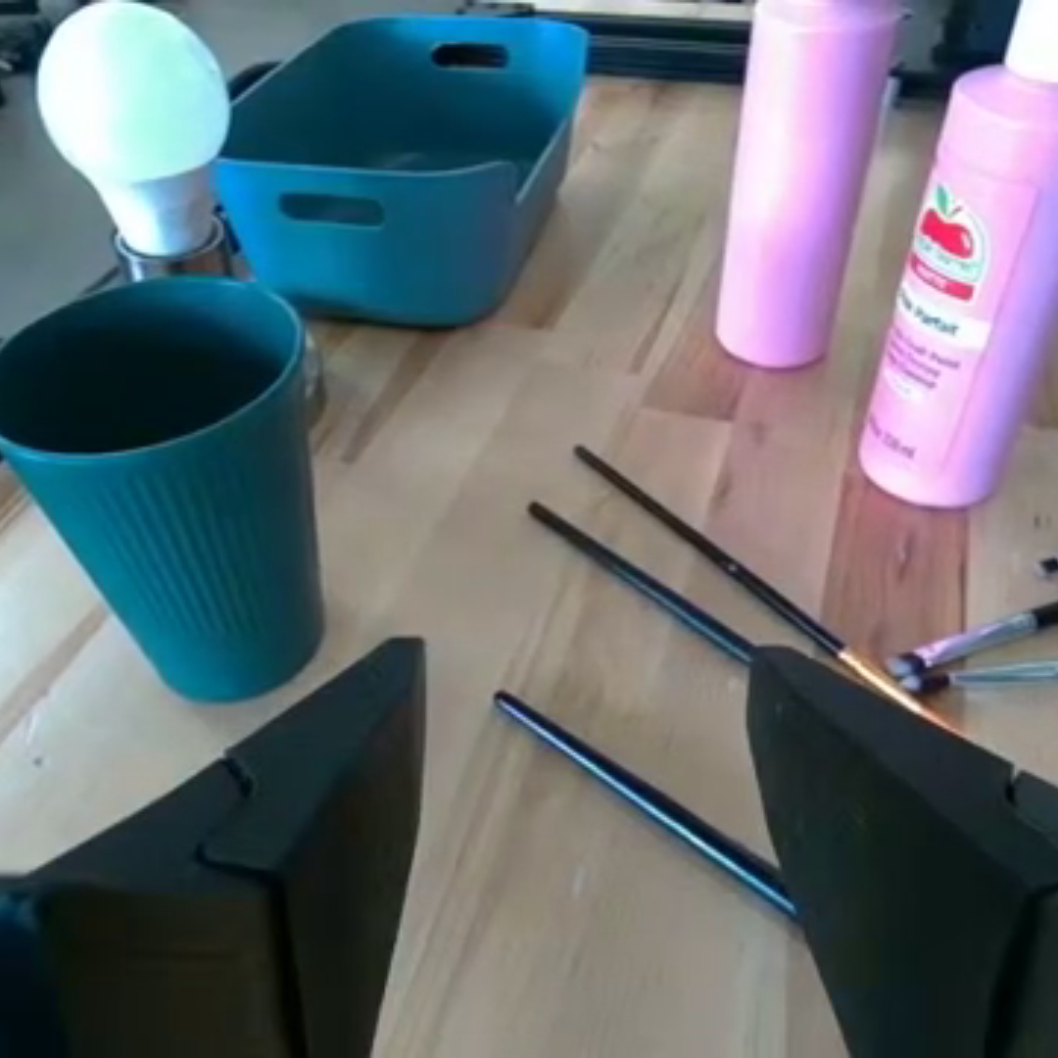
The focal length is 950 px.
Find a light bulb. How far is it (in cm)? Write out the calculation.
Position in the image: (133, 89)
Endpoints: (48, 127), (227, 127)
Size in the image = 227 - 48 = 179 px
Actual size: about 5.4 cm
Distance from the camera = focal length * actual size / size in the image = 950 * 5.4 / 179 = 28.7 cm
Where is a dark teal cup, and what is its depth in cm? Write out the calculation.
Position in the image: (139, 401)
Endpoints: (85, 299), (322, 625)
Size in the image = sqrt((322 - 85)^2 + (625 - 299)^2) = 403 px
Actual size: about 11.4 cm
Distance from the camera = focal length * actual size / size in the image = 950 * 11.4 / 403 = 26.9 cm
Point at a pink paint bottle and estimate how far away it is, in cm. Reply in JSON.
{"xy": [1047, 116], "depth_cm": 24.4}
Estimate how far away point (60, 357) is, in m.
0.255
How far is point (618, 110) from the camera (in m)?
0.624
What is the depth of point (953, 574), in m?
0.312
